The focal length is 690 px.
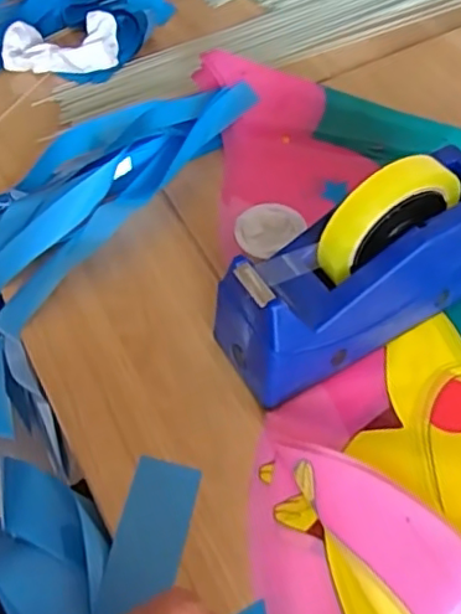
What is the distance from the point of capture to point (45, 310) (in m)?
0.510

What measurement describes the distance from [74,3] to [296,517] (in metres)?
0.604

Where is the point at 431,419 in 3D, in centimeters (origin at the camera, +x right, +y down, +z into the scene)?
(13.0, 7.0, 47.2)

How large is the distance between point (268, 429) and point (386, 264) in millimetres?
129

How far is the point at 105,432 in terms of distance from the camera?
470 millimetres

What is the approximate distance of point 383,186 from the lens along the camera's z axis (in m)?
0.412

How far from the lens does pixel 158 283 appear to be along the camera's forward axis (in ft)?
1.740

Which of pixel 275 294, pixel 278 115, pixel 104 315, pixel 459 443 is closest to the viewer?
pixel 275 294

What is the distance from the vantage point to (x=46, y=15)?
29.06 inches

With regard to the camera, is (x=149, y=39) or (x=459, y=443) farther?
(x=149, y=39)

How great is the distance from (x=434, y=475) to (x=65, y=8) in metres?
0.617

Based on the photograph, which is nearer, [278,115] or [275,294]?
[275,294]

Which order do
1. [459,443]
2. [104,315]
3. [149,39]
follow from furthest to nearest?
[149,39]
[104,315]
[459,443]

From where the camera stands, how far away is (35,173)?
1.880ft

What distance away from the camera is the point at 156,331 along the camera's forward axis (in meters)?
0.511

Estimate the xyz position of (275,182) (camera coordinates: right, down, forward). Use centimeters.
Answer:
(3.9, -10.9, 59.3)

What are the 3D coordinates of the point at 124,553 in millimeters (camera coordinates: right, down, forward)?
(-62, 138, 422)

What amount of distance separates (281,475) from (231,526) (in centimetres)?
4.3

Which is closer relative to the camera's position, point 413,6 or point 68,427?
point 68,427

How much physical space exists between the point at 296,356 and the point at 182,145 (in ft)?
0.777

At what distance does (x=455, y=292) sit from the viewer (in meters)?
0.498

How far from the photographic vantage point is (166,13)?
768mm

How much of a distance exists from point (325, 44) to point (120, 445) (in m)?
0.493
